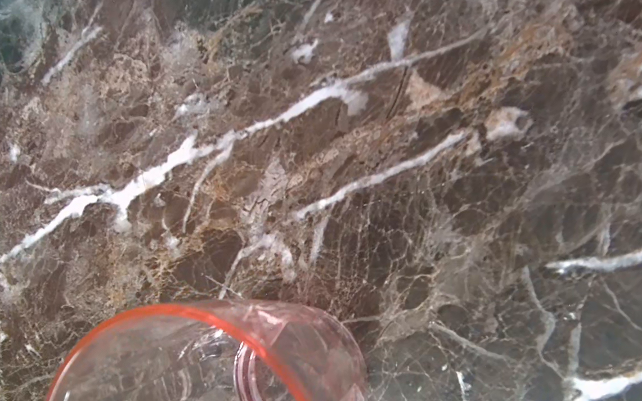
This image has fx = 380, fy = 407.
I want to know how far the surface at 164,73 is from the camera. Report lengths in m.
0.205 m
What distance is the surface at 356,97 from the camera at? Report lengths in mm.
174 mm
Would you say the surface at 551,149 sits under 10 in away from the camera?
yes
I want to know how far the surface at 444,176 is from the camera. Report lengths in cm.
15.8 cm
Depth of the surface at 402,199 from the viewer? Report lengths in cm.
16.2 cm
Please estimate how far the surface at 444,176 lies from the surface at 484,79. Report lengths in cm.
3.9 cm
